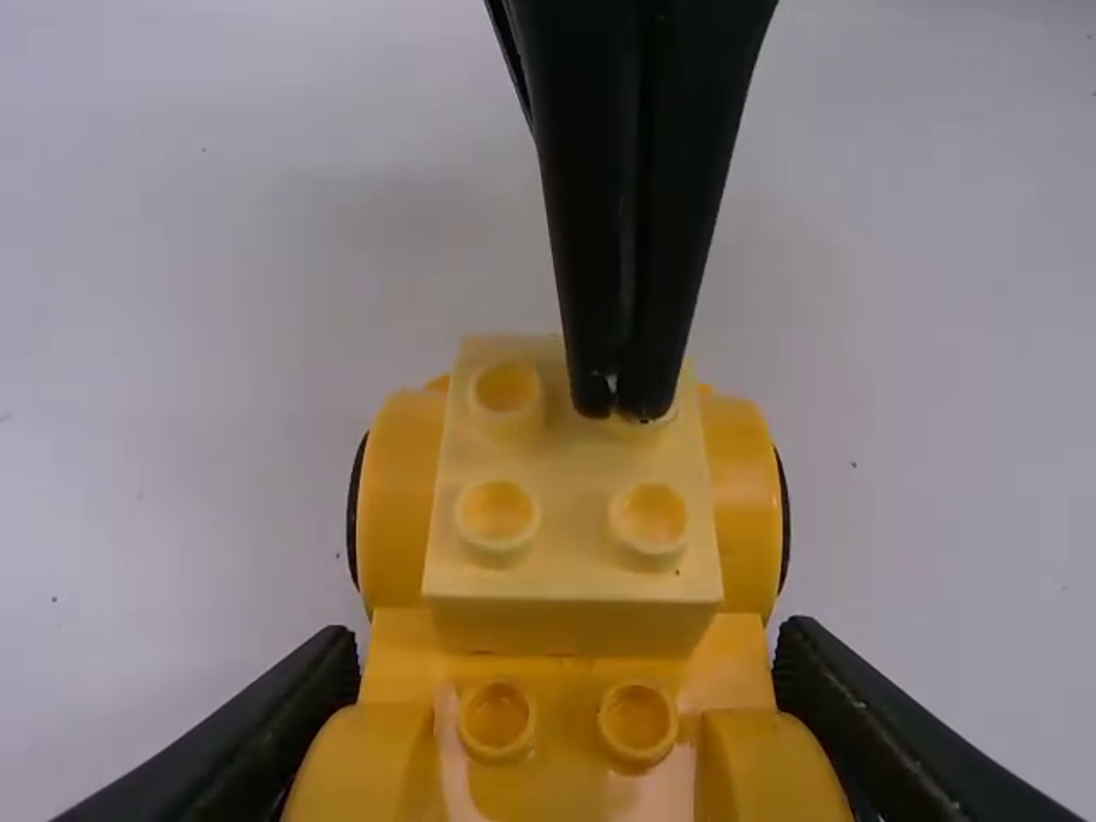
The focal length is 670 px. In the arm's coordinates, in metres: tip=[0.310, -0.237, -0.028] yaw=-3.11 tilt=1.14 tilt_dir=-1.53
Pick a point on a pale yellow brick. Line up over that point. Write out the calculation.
Pale yellow brick: pixel (574, 538)
Spot straight below the gripper: (566, 660)
Error right in the image ~ 0.002 m
Error up in the image ~ 0.002 m
Image right, in the arm's axes = (cos(yaw), sin(yaw)) = (cos(-3.11), sin(-3.11)) = (-1.000, -0.032)
Image up, in the arm's axes = (-sin(yaw), cos(yaw)) = (0.032, -1.000)
Move = error right * image right + error up * image up = 0.002 * (-1.000, -0.032) + 0.002 * (0.032, -1.000) = (-0.002, -0.002) m
Target = tip + move = (0.310, -0.237) + (-0.002, -0.002) = (0.308, -0.239) m
Distance to move = sqrt((-0.002)**2 + (-0.002)**2) = 0.003 m
Lined up before the move (within 0.02 m)? 0.003 < 0.02, so yes
